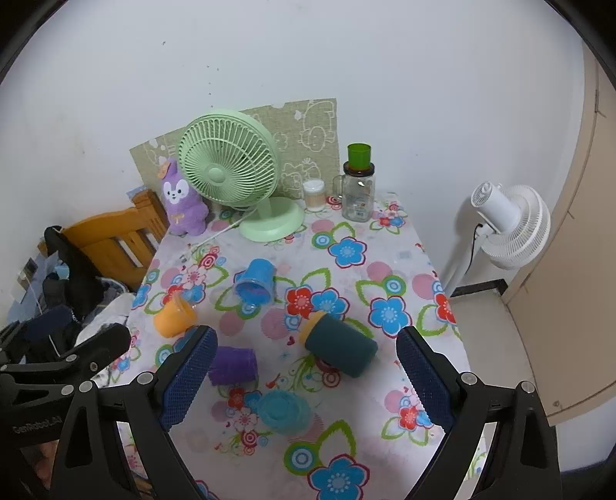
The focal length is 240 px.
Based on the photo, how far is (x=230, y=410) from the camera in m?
0.31

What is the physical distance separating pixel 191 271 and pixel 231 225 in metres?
0.17

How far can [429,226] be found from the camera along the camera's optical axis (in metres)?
0.78

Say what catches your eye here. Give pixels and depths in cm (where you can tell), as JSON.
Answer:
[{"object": "light teal cup", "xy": [283, 412], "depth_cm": 24.5}, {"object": "white fan", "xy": [508, 227], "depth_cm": 51.3}, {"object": "blue cup", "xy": [255, 284]}, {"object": "orange cup", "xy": [173, 315], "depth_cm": 38.1}, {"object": "purple cup", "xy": [233, 365], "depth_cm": 31.4}]

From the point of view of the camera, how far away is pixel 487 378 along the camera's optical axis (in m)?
0.84

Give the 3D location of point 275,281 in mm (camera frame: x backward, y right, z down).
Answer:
(-482, -63, 38)

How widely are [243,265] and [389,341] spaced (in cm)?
34.7

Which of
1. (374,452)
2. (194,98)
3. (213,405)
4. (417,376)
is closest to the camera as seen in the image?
(417,376)

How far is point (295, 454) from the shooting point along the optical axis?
26.0 cm

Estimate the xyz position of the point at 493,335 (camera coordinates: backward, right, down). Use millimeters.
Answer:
(-978, 1052, 405)

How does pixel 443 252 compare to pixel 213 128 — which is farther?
pixel 443 252

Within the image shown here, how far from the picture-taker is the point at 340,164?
0.61 meters

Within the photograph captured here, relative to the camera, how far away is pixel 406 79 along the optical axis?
41.9 cm

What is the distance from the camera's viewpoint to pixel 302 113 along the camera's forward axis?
19.74 inches

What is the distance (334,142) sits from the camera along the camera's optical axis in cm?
56.2

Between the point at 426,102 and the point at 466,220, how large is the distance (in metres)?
0.50

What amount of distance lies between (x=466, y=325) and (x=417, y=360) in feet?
4.32

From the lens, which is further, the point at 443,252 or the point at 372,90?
the point at 443,252
